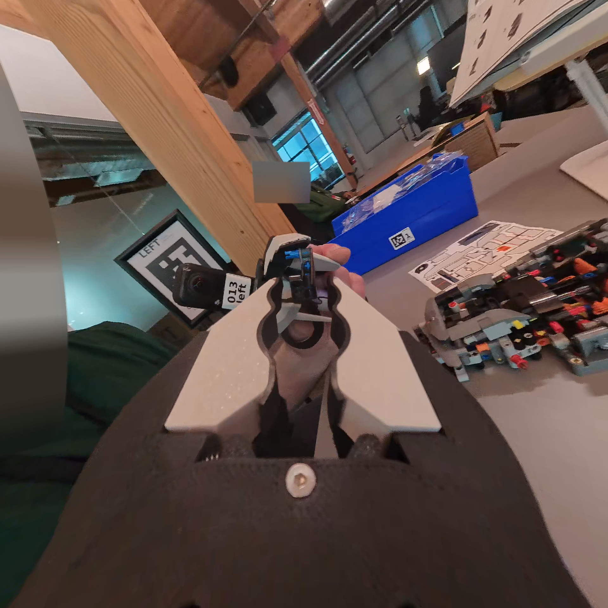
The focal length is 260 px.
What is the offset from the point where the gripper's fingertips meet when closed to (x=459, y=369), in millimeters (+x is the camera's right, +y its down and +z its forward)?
(142, 75, 82)

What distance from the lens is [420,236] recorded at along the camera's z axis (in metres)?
0.489

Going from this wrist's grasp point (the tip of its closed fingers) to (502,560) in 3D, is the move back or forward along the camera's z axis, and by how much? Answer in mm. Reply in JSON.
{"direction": "back", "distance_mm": 112}

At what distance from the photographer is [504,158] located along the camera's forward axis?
1.927 ft

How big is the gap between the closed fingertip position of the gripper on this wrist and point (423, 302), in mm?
263

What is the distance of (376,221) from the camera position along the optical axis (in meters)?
0.478

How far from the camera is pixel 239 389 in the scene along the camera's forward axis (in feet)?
0.235

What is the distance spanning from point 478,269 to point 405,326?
122mm

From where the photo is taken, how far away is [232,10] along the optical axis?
10.954 ft

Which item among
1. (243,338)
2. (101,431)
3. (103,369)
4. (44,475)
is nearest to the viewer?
(243,338)

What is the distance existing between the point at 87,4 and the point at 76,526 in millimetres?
936

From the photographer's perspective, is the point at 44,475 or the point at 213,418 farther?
the point at 44,475

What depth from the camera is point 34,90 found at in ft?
5.784

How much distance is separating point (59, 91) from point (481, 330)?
10.054ft

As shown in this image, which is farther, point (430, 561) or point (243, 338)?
point (243, 338)

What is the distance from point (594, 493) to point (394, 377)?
16.5 centimetres

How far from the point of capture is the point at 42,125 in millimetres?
1734

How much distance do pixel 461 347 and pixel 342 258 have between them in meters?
0.141

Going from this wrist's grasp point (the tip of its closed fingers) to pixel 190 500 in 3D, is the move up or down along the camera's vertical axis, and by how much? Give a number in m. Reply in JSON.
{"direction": "down", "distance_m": 0.051}

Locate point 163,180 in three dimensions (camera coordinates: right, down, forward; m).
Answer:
(-2.274, -2.003, 4.121)

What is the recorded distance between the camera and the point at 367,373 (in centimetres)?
7.7

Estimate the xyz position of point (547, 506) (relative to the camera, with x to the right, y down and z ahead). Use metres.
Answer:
(0.138, 0.115, 0.144)

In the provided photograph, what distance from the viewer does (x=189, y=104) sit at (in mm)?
637

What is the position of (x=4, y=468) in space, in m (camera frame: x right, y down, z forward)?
(-0.250, 0.138, 0.213)

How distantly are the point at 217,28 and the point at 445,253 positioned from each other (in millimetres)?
4936

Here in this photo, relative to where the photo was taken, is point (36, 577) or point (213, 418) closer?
point (36, 577)

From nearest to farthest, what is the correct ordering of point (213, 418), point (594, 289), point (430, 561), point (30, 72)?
1. point (430, 561)
2. point (213, 418)
3. point (594, 289)
4. point (30, 72)
